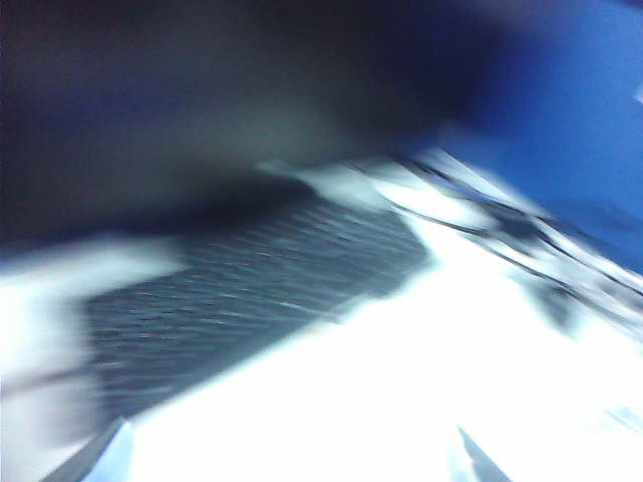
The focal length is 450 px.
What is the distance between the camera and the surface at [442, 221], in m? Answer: 0.687
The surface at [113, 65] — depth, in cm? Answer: 31.4
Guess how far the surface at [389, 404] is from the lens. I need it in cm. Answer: 46.6
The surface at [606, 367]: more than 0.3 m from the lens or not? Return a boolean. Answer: true
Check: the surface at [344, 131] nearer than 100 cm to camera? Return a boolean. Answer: true
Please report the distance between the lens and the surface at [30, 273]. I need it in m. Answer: 0.511
